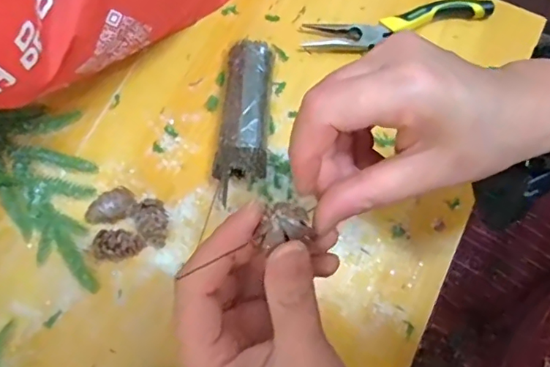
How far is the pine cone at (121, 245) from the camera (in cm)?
37.1
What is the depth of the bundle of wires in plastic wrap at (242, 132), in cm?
39.7
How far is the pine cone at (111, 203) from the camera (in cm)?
37.9
